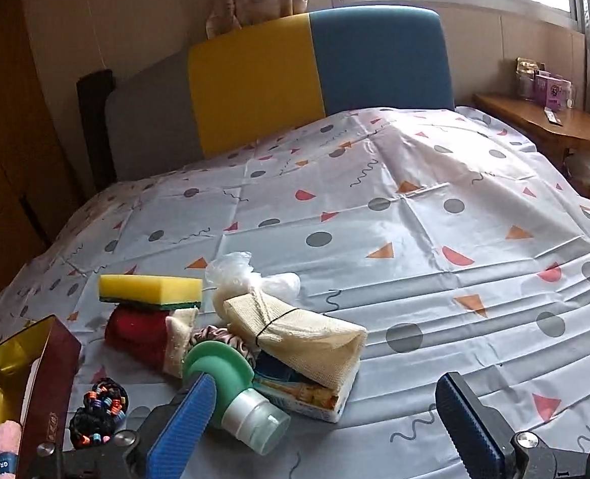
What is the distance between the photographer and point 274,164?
24.68 inches

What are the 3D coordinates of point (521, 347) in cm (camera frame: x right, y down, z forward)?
(18.3, 8.1, 19.0)

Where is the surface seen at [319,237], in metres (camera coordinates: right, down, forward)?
(0.029, -0.003, 0.370)

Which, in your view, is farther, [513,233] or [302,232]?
[302,232]

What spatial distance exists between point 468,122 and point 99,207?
2.931 feet

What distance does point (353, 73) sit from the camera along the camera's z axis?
29.59 inches

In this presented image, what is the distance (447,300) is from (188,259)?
0.316 meters

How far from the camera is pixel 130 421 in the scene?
209mm

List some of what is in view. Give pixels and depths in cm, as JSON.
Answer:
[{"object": "sheet", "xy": [478, 289], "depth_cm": 25.0}, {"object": "headboard", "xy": [317, 77], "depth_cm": 77.1}]

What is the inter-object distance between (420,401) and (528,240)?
0.232 meters

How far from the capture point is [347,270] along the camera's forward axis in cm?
31.1

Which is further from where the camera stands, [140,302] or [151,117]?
[151,117]

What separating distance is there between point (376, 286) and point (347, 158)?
285 mm

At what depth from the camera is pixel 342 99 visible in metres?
0.785

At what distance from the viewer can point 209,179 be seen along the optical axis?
60.9 cm

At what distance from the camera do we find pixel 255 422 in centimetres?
16.7

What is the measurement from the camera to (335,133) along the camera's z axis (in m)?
0.619

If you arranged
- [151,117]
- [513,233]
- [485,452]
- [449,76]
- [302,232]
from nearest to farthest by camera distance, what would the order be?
[485,452] < [513,233] < [302,232] < [449,76] < [151,117]
